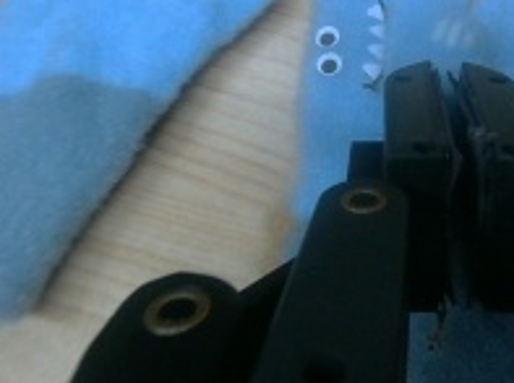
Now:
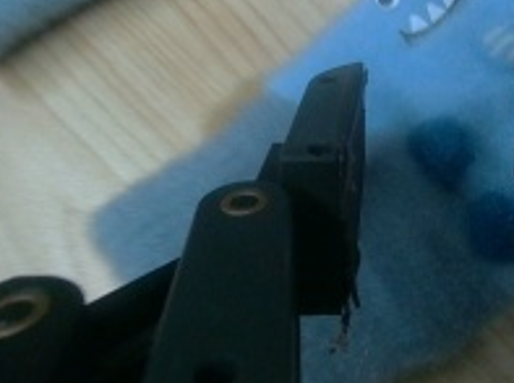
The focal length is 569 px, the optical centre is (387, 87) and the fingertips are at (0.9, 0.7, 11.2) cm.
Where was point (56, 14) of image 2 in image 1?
[77, 232]
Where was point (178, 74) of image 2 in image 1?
[215, 230]
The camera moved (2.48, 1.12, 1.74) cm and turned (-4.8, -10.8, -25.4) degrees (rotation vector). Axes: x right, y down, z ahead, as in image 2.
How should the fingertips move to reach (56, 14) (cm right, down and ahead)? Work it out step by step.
In image 1: (77, 232)
Lens distortion: small
Corrected for the turn = (77, 232) rotated by (4.8, 10.8, 25.4) degrees = (185, 63)
Shift in x = 185 − 56 = 129 px
Pixels from centre = 185 − 387 = -202 px
Depth = (focal length × move right − pixels from centre × move ahead) ÷ shift = (569 × 2.48 − (-202) × 1.74) ÷ 129 = (1411.12 − (-351.48)) ÷ 129 = 1762.6 ÷ 129 = 13.7 cm
Right of the camera = (x − centre x) × depth ÷ focal length = (56 − 387) × 13.7 ÷ 569 = -8.0 cm
Down from the camera = (y − centre y) × depth ÷ focal length = (14 − 87) × 13.7 ÷ 569 = -1.8 cm
From the fingertips = (right, down, depth) − fingertips = (-8.0, -1.8, 13.7) − (0.9, 0.7, 11.2) = (-8.9, -2.5, 2.5) cm
If I closed now, would that point be between the fingertips? no
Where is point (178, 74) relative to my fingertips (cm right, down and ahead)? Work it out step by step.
In image 1: (215, 230)
Lens distortion: small
Corrected for the turn = (215, 230) rotated by (4.8, 10.8, 25.4) degrees = (294, 117)
Shift in x = 294 − 178 = 116 px
Pixels from centre = 294 − 387 = -93 px
Depth = (focal length × move right − pixels from centre × move ahead) ÷ shift = (569 × 2.48 − (-93) × 1.74) ÷ 116 = (1411.12 − (-161.82)) ÷ 116 = 1572.94 ÷ 116 = 13.6 cm
Right of the camera = (x − centre x) × depth ÷ focal length = (178 − 387) × 13.6 ÷ 569 = -5.0 cm
Down from the camera = (y − centre y) × depth ÷ focal length = (74 − 87) × 13.6 ÷ 569 = -0.3 cm
From the fingertips = (right, down, depth) − fingertips = (-5.0, -0.3, 13.6) − (0.9, 0.7, 11.2) = (-5.9, -1.0, 2.4) cm
If I closed now, would that point be between the fingertips? no
